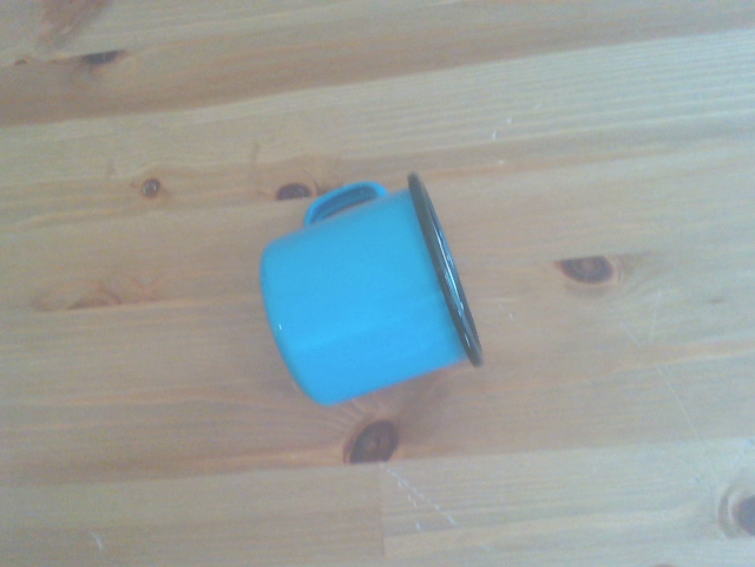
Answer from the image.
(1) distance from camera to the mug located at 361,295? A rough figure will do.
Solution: It's roughly 11 inches from the lens.
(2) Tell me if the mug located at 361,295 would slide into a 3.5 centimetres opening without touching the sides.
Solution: No.
